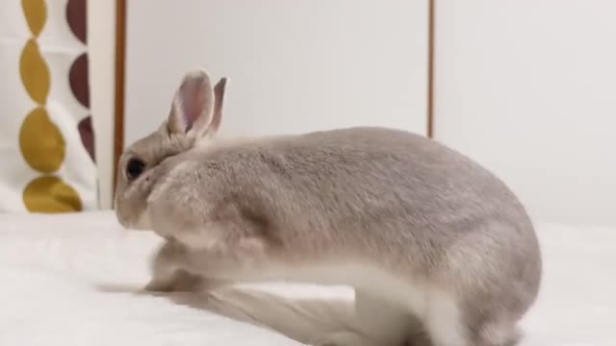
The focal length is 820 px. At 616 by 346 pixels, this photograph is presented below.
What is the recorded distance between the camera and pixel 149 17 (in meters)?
2.49

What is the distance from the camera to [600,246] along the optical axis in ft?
5.76

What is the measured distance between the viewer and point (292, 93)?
2.56 meters

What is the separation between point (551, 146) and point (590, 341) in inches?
70.1

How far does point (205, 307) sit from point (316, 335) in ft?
0.44

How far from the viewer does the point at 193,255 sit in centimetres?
96

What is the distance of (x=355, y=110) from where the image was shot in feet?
8.53

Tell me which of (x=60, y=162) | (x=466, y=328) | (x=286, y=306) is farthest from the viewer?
(x=60, y=162)

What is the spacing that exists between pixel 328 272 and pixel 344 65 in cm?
175

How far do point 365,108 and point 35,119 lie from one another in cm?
100

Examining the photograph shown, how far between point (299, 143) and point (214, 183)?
109mm

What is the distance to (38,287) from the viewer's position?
0.97 meters

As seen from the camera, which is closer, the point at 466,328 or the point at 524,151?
the point at 466,328

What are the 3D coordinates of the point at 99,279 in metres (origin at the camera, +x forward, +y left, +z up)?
(1.14, 0.29, -0.15)

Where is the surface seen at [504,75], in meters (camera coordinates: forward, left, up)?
(2.64, -0.63, 0.31)

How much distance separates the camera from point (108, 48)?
2.52 metres

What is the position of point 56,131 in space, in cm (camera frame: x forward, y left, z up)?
(227, 70, 12)

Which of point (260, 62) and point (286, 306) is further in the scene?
point (260, 62)

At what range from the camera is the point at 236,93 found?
254 centimetres

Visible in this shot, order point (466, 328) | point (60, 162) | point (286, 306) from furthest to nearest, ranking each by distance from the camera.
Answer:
point (60, 162) → point (286, 306) → point (466, 328)

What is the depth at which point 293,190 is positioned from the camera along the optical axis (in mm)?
904

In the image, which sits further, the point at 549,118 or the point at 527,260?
the point at 549,118

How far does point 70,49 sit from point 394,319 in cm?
166
